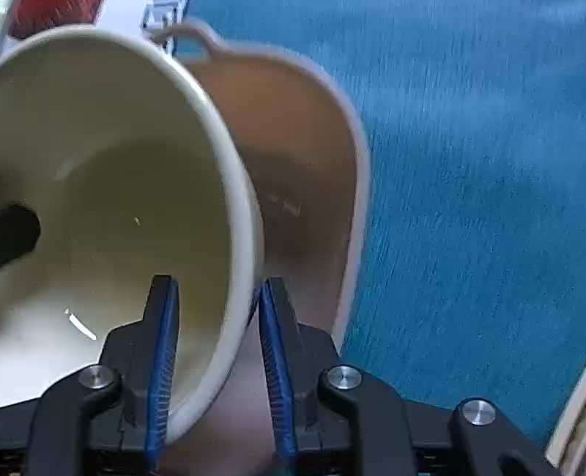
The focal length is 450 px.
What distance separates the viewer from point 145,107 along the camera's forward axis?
0.120 m

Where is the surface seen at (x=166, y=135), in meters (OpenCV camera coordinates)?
(-0.037, -0.030, 0.126)

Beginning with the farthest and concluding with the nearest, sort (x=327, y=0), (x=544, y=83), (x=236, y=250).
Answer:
(x=327, y=0)
(x=544, y=83)
(x=236, y=250)

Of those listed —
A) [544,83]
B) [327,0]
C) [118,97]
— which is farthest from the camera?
[327,0]

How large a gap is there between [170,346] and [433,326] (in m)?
0.123

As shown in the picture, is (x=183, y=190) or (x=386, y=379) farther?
(x=386, y=379)

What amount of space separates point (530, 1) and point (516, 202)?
4.04 inches

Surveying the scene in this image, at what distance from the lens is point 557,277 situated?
0.563 ft

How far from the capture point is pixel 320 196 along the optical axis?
5.91 inches

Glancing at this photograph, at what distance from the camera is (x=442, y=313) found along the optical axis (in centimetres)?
18.2

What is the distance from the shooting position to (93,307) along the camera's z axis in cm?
15.2

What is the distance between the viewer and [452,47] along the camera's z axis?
0.189m

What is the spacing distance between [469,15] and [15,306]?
232 millimetres

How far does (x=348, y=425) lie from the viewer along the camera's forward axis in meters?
0.075

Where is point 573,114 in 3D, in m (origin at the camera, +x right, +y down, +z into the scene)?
(0.134, -0.050, 0.174)

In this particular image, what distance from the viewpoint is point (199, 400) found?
0.088m

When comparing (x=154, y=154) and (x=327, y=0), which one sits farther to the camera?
(x=327, y=0)

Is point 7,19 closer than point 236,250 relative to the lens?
No

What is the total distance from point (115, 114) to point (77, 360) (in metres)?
0.086

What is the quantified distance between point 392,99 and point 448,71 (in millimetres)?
31

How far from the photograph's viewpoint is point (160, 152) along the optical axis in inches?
5.17

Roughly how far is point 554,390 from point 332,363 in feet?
0.458

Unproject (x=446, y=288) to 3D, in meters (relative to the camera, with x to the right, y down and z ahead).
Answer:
(0.065, 0.023, 0.182)
